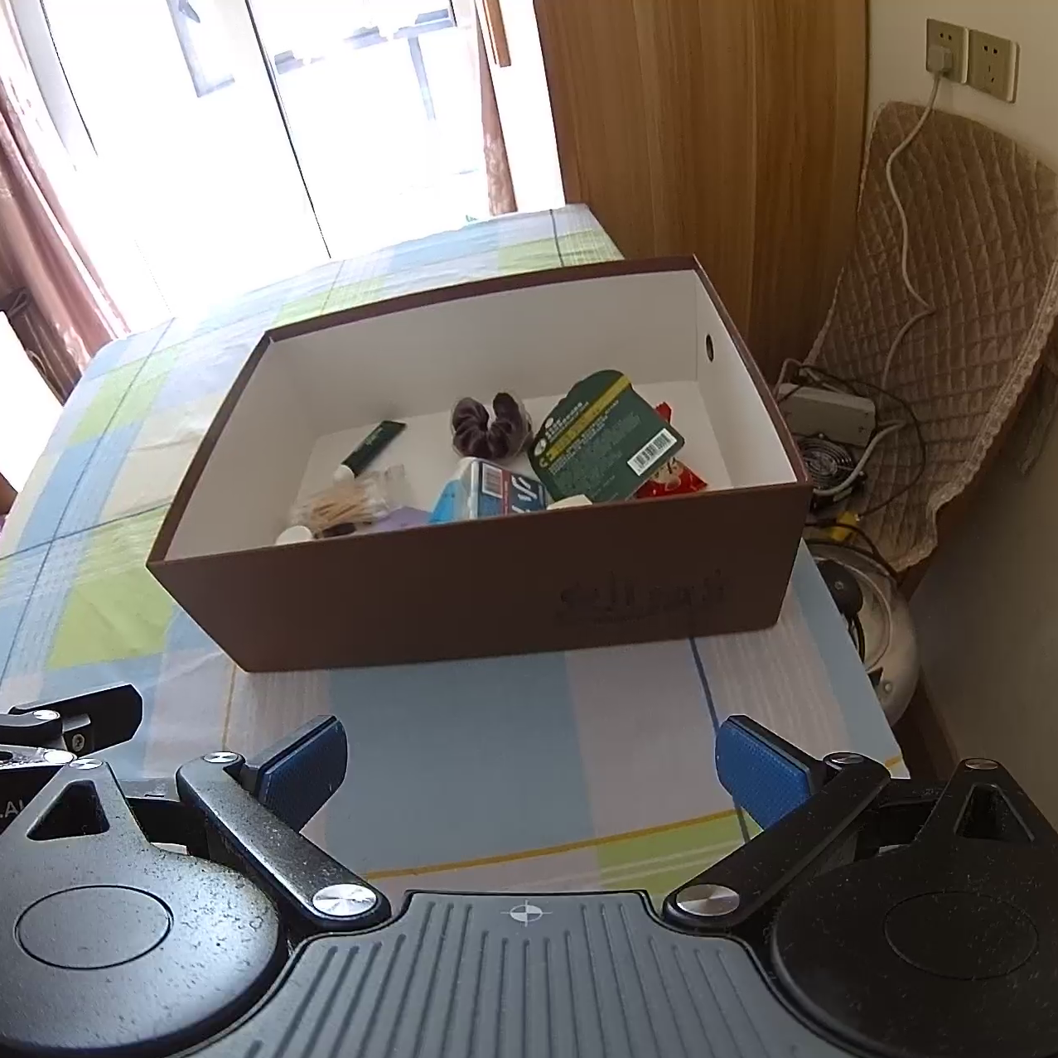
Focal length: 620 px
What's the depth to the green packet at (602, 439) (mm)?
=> Approximately 396 mm.
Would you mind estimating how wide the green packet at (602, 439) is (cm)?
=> About 8.8 cm.
